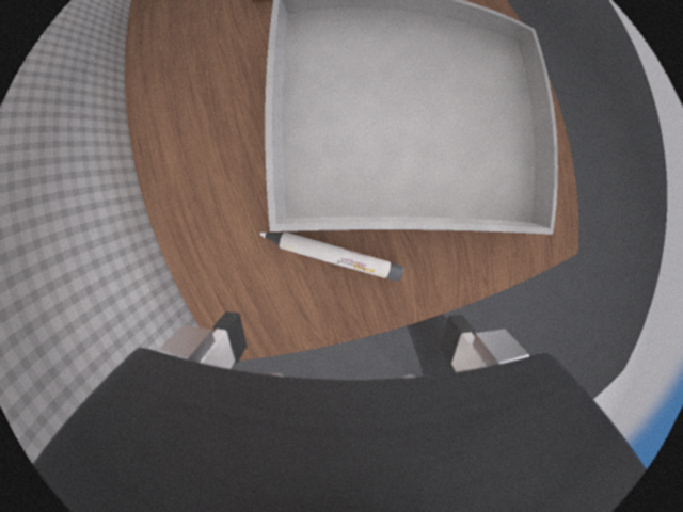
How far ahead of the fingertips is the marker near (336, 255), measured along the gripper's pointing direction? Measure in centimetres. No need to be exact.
Approximately 12 cm.
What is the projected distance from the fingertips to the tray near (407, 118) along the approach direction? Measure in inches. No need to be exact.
Approximately 5 in.
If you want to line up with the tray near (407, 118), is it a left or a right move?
Right.
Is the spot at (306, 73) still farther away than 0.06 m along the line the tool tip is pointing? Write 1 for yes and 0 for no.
1
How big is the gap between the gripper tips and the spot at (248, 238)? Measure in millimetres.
Approximately 172 mm.
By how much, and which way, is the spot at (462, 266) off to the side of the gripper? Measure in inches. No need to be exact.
5 in to the right.
